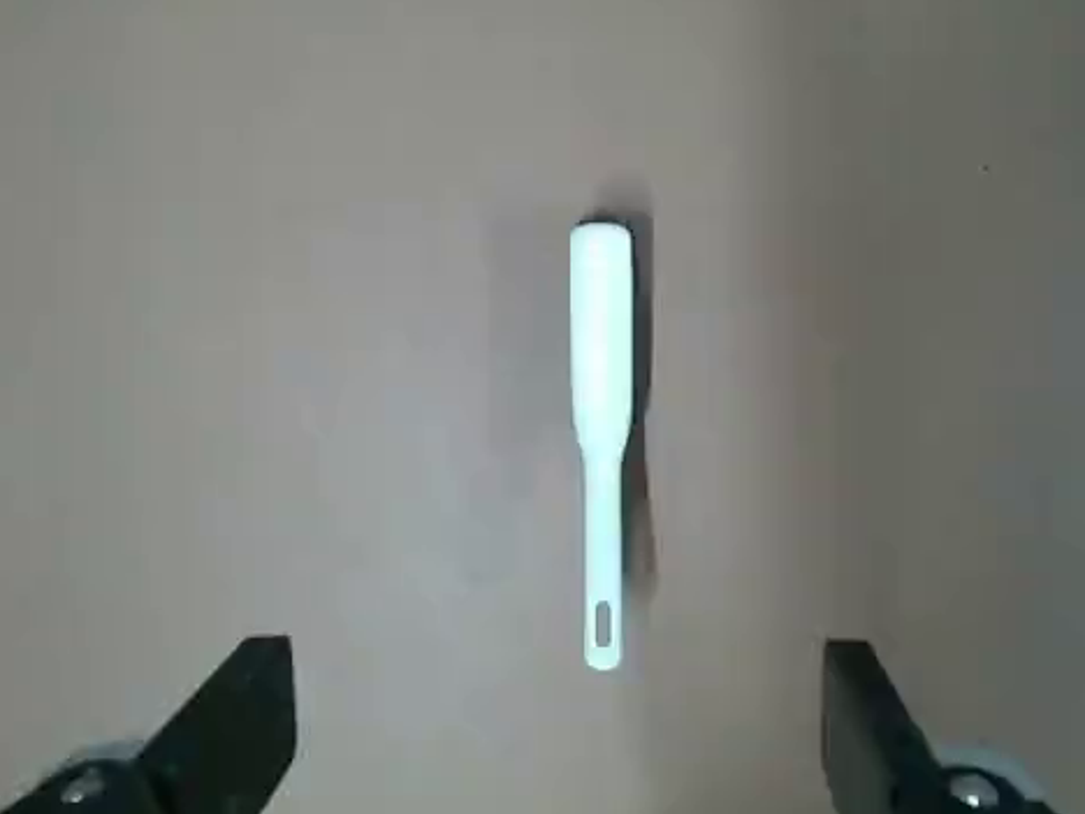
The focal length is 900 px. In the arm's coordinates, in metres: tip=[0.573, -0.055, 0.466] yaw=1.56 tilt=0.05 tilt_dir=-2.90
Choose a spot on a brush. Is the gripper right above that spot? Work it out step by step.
Brush: at (601, 432)
Spot straight below the gripper: (617, 392)
Error right in the picture ≈ -0.010 m
Error up in the picture ≈ -0.024 m
Picture right, in the arm's axes = (cos(yaw), sin(yaw)) = (cos(1.56), sin(1.56)) = (0.011, 1.000)
Picture up, in the arm's axes = (-sin(yaw), cos(yaw)) = (-1.000, 0.011)
Move = error right × picture right + error up × picture up = -0.010 × (0.011, 1.000) + (-0.024) × (-1.000, 0.011) = (0.024, -0.010) m
Target = tip + move = (0.573, -0.055) + (0.024, -0.010) = (0.597, -0.065) m
Length of the move = √(0.024² + (-0.010)²) = 0.026 m
Lined up (within 0.02 m)? 0.026 ≥ 0.02, so no
